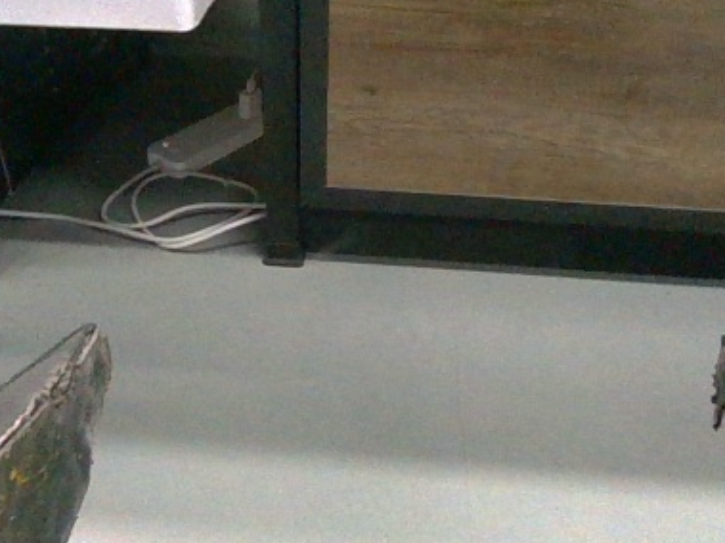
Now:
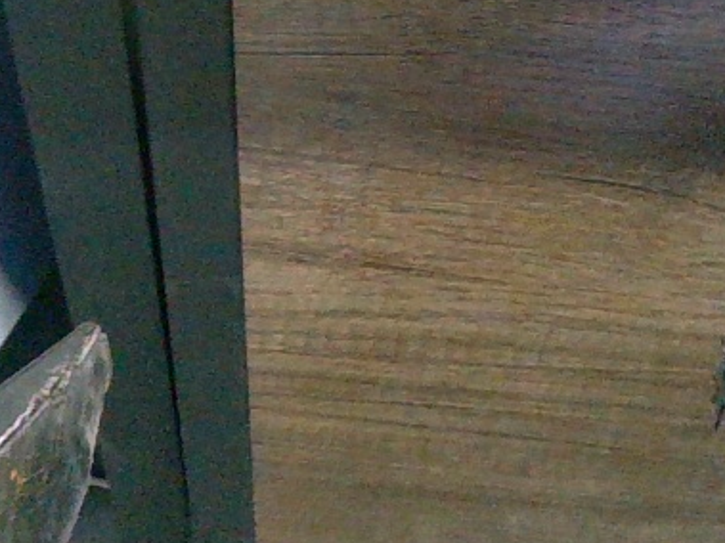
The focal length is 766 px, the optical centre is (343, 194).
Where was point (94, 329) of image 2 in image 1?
on the gripper
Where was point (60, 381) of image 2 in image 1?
on the gripper
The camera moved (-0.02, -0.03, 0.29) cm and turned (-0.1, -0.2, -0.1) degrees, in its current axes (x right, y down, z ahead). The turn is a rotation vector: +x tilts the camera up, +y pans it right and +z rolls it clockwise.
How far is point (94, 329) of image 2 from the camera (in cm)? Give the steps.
Match in image 1: it moves with the camera, so can't triangulate
Depth by eye: about 9.5 cm
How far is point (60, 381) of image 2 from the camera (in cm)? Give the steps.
Match in image 1: it moves with the camera, so can't triangulate
Depth by eye: about 8.5 cm
